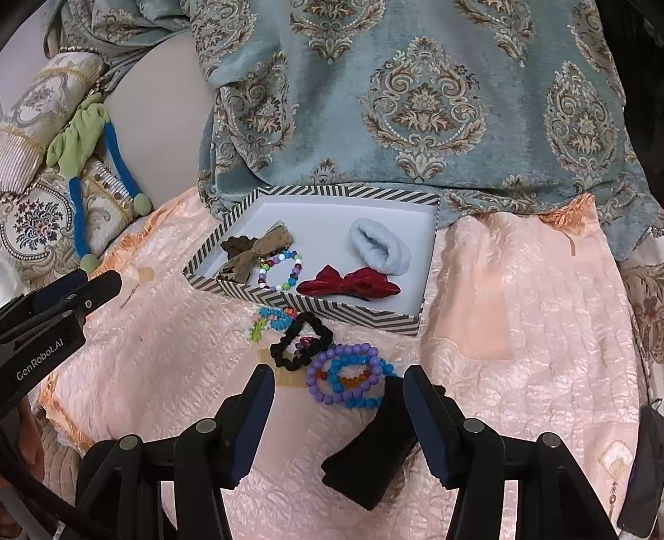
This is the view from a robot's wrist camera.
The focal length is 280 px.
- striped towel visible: false
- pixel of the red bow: x=348, y=286
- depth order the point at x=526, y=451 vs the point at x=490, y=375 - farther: the point at x=490, y=375
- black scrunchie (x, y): x=301, y=342
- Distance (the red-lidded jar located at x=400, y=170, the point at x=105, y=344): not in the image
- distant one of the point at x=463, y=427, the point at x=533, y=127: the point at x=533, y=127
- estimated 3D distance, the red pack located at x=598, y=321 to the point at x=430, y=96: no red pack visible
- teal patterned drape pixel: x=400, y=92
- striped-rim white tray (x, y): x=359, y=316
